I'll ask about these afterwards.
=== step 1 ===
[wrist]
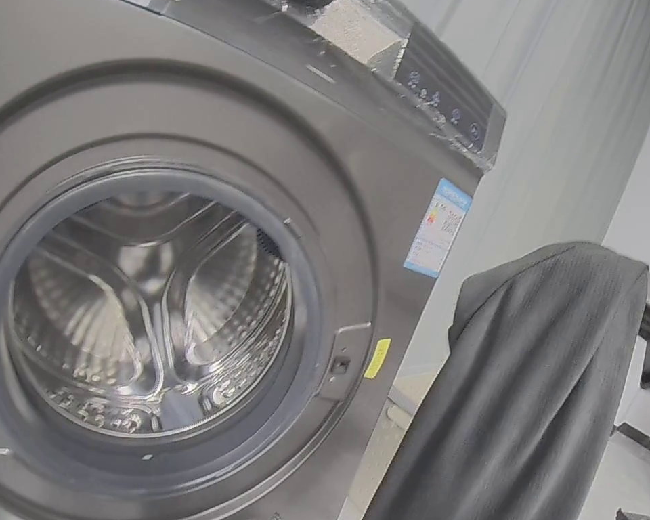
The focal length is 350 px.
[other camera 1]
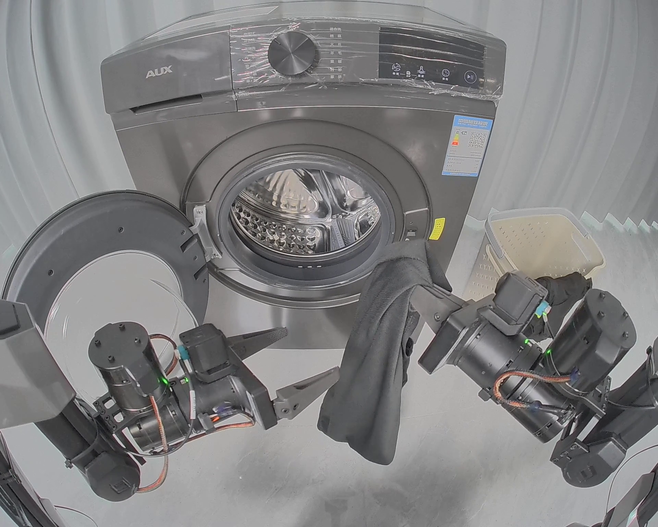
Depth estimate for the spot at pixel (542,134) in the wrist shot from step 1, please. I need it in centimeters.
127.6 centimetres.

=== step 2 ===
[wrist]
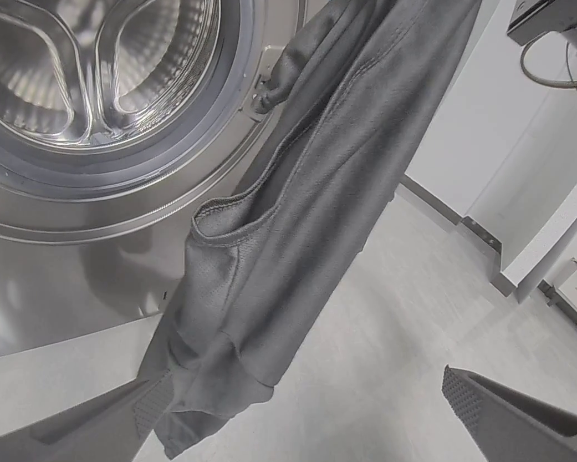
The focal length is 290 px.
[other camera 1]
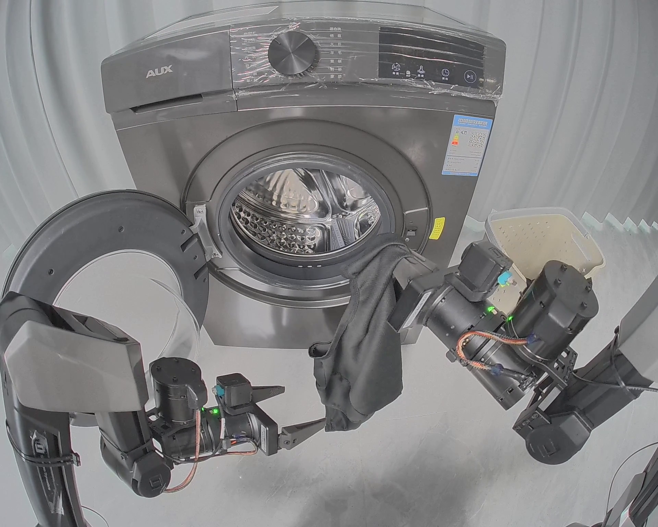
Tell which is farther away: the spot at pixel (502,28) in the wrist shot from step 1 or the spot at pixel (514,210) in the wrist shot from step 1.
The spot at pixel (514,210) in the wrist shot from step 1.

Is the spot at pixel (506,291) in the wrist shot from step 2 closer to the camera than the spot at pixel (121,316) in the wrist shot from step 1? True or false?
False.

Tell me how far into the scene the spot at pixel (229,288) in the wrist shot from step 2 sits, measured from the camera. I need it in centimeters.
16.4 centimetres.

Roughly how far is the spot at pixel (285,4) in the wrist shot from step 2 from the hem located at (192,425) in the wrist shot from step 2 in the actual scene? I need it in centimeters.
59.9 centimetres.

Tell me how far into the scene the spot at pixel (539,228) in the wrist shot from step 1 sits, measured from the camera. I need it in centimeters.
149.6 centimetres.

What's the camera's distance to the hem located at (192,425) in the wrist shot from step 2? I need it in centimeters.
38.9 centimetres.

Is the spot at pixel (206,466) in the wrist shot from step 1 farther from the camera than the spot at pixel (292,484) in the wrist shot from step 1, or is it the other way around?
The spot at pixel (292,484) in the wrist shot from step 1.

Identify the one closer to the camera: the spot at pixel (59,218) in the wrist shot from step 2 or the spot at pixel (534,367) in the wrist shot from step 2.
The spot at pixel (59,218) in the wrist shot from step 2.

